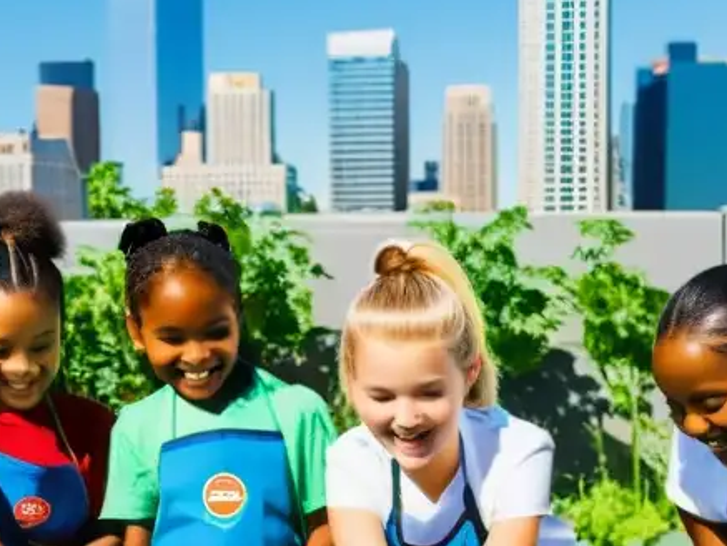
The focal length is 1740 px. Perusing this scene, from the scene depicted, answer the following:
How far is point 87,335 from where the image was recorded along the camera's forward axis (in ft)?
24.3

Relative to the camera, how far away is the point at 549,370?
8831 millimetres

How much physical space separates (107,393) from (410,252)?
4266mm

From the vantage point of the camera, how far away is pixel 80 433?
11.5 feet

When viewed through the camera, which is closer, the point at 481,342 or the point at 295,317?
the point at 481,342

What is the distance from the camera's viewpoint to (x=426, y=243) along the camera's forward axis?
3.23m

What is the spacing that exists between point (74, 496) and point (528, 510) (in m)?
0.95

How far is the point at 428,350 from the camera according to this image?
296 centimetres

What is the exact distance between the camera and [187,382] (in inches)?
129

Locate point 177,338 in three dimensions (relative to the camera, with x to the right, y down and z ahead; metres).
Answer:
(-0.35, 0.12, 3.22)

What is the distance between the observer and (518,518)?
121 inches

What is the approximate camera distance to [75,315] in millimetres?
7455

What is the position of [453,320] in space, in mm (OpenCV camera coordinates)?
(152, 81, 2981)

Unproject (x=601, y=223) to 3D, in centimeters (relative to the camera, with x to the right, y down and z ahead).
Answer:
(116, -23, 865)

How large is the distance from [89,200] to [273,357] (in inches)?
47.0

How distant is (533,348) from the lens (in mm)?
8296

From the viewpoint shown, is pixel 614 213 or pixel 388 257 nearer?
pixel 388 257

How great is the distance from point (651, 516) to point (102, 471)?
4127 millimetres

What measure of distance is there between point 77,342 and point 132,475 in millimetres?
4091

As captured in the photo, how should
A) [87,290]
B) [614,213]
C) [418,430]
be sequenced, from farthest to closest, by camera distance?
[614,213] → [87,290] → [418,430]

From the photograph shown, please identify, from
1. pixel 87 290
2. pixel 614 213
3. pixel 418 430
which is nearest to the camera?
pixel 418 430

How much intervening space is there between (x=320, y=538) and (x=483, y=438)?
41cm

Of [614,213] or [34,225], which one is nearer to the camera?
[34,225]
